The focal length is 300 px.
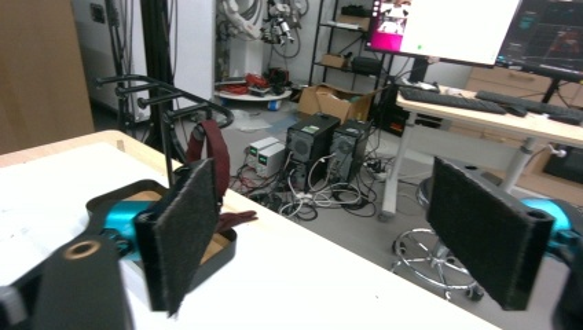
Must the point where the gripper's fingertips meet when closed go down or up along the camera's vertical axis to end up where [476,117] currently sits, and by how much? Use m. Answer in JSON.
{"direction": "up", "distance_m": 0.196}

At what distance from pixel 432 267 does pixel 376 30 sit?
1.173 meters

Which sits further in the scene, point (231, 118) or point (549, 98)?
point (549, 98)

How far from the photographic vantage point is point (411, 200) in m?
1.871

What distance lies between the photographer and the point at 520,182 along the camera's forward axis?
7.079 ft

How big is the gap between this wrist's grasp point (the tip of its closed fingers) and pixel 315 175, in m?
1.706

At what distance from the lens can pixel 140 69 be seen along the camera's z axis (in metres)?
1.849

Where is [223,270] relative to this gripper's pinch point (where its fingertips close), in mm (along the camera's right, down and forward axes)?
(-91, 122, 251)

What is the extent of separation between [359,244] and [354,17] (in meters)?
2.487

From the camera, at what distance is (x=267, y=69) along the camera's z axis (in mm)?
3615

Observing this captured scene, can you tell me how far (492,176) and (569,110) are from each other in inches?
34.79

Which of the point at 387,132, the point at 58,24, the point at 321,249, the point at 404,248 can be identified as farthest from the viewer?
the point at 387,132

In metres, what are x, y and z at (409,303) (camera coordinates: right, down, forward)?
(0.149, 0.175, 0.375)

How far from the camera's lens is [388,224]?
5.312 feet

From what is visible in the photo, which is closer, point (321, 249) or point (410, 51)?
point (321, 249)

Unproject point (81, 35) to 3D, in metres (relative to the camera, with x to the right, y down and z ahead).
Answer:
(-1.488, -0.921, 2.106)

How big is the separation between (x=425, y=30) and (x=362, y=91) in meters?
1.809

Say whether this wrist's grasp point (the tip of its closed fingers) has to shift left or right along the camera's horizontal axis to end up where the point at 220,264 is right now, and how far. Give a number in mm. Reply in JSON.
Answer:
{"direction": "left", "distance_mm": 94}

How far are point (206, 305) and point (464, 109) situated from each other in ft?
4.390

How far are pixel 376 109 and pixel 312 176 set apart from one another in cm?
139.8

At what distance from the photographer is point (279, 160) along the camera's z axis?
187.2 cm

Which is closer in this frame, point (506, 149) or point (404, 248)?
point (404, 248)

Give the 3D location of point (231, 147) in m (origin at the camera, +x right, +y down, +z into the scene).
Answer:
(-0.439, -0.123, 2.212)

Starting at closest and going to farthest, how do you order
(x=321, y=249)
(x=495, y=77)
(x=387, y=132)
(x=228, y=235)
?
(x=228, y=235)
(x=321, y=249)
(x=495, y=77)
(x=387, y=132)

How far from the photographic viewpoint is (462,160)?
68.13 inches

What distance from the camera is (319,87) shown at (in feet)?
9.780

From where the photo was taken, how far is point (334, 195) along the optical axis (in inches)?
70.86
